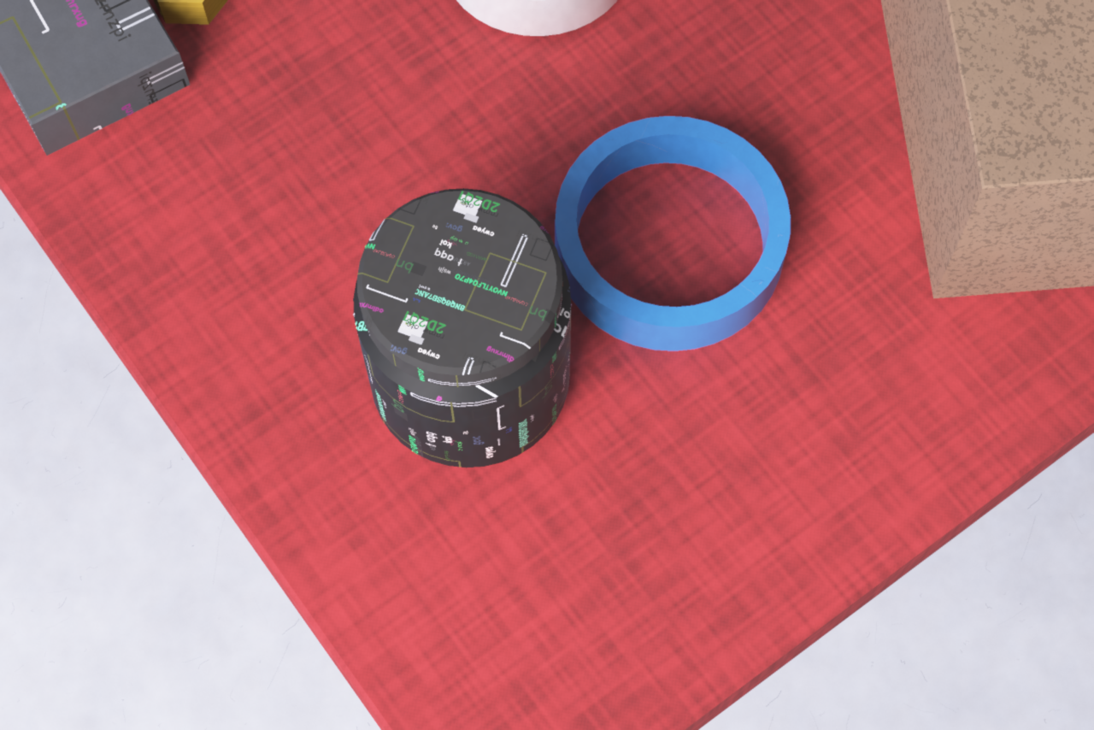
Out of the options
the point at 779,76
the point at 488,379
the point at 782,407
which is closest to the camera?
the point at 488,379

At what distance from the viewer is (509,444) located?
72.1cm

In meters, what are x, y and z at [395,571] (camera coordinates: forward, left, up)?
(0.725, 0.058, -0.078)

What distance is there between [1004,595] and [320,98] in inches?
38.78

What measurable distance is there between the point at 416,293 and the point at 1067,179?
0.768 feet

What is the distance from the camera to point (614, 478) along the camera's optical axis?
0.739 m

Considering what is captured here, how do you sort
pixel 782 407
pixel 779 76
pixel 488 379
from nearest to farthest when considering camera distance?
pixel 488 379, pixel 782 407, pixel 779 76

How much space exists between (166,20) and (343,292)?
15.0 centimetres

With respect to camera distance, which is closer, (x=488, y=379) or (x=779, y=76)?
(x=488, y=379)

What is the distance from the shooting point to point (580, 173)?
762 millimetres

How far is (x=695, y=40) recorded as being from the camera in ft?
2.668

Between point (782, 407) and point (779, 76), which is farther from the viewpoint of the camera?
point (779, 76)

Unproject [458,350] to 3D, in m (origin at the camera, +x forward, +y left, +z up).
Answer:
(0.656, 0.030, 0.005)

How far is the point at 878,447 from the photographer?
74.3 cm

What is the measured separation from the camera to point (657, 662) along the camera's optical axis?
711 millimetres

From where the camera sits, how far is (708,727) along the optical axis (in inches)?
61.65

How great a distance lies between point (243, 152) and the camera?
794mm

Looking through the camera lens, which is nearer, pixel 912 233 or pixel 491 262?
pixel 491 262

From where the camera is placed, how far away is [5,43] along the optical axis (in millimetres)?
783

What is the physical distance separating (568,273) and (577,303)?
18mm

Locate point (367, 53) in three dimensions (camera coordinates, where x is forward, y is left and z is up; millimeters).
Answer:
(811, 76, 132)

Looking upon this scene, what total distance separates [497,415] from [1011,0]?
0.802ft

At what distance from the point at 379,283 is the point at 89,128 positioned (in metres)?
0.195
